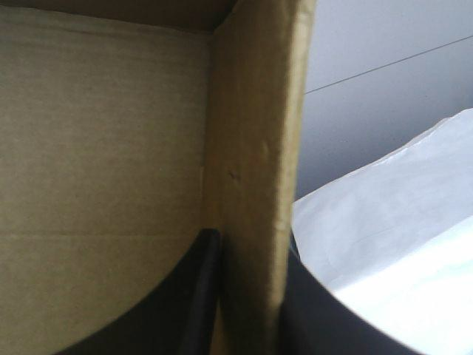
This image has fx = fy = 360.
The fingertips will meet the box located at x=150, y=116 after a gripper-frame move of 1.5 in to the left, 1.4 in up and 2.2 in forward.
